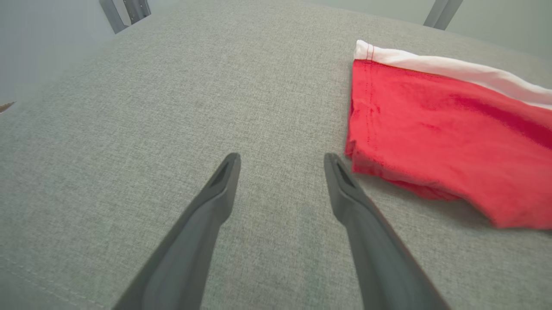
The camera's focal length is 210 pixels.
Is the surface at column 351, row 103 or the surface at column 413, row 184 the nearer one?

surface at column 413, row 184

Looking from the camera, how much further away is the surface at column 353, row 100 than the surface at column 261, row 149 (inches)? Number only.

0.9

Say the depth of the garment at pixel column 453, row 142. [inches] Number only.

5.9

